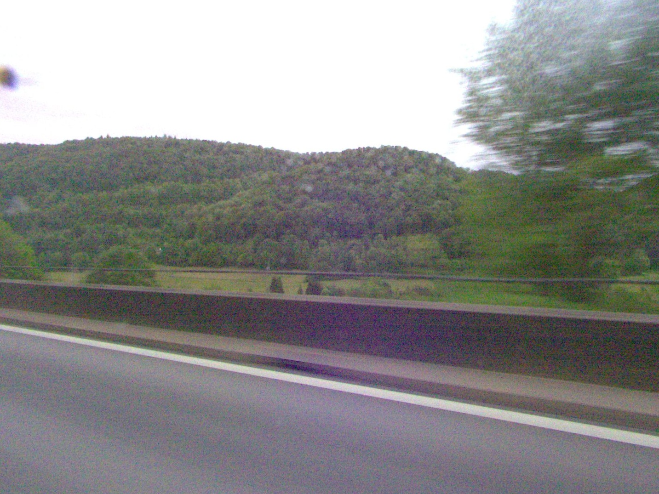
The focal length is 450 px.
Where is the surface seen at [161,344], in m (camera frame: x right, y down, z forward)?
(-2.84, 1.60, 7.75)

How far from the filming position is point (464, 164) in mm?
26790

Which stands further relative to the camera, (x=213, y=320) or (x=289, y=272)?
(x=213, y=320)

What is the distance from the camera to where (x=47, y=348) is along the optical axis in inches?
307

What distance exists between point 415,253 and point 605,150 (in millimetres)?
8810

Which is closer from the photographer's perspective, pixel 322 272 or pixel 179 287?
pixel 322 272

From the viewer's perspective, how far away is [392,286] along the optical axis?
631cm

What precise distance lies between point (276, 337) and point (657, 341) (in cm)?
506

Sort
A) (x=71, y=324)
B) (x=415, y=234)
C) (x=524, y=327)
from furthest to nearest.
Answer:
(x=415, y=234) > (x=71, y=324) > (x=524, y=327)

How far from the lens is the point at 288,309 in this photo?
7107 mm

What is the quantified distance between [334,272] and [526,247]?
33.0 feet

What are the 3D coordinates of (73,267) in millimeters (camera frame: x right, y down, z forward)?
(-6099, 471, 11031)

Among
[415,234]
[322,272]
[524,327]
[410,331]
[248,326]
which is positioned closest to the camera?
[524,327]

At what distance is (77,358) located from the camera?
7.01 meters

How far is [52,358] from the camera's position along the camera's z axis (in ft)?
23.3

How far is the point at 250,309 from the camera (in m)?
7.55

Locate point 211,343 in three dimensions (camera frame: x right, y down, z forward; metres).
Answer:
(-1.90, 1.50, 7.33)

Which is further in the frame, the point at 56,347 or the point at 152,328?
the point at 152,328

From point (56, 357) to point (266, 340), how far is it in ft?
10.4

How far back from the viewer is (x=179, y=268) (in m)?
9.02

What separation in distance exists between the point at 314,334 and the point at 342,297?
0.71 meters

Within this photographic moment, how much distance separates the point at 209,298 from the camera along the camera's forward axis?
319 inches

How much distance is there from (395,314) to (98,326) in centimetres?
654
